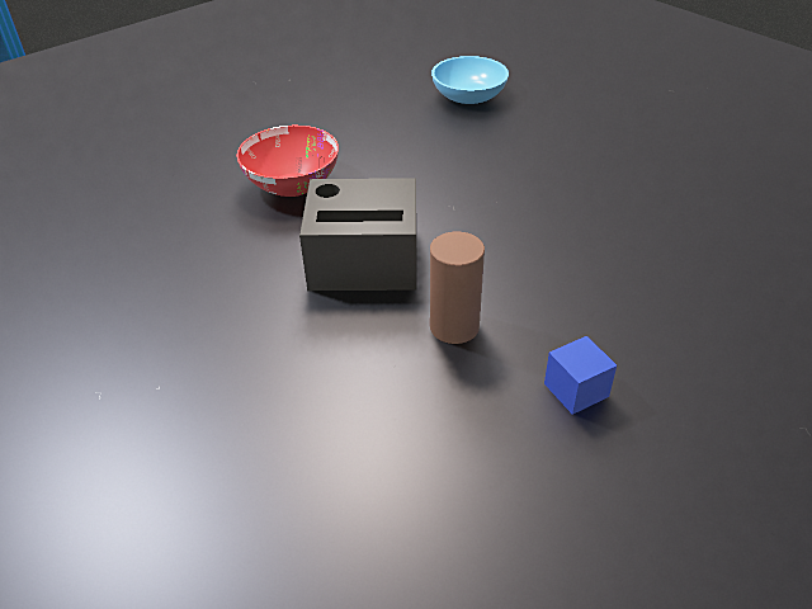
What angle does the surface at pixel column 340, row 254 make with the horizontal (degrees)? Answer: 90
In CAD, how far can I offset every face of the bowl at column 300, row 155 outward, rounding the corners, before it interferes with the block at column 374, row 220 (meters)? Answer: 0.04
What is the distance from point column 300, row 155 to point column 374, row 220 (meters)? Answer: 0.19
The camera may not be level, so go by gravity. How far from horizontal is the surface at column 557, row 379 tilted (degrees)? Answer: 90
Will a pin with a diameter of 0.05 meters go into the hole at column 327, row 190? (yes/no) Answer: no
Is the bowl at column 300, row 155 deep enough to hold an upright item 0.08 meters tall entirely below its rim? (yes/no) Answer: no
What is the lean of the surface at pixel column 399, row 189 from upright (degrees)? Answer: 90
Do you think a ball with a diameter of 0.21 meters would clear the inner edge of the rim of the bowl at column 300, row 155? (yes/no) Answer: no
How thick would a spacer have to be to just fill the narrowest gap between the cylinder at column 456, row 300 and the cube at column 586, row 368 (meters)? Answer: 0.07
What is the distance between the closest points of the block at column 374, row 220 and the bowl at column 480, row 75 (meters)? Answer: 0.24
